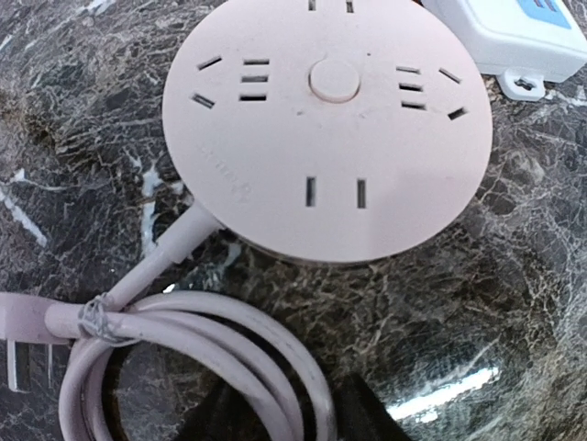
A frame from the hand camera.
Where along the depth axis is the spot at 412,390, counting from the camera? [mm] 94 mm.
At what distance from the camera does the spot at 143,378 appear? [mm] 98 mm.
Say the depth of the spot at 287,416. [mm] 88 mm.
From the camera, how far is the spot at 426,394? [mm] 93 mm.
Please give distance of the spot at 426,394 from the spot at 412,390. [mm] 6 mm.
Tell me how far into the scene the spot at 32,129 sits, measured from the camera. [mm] 117 mm.
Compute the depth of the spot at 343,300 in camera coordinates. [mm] 100 mm.
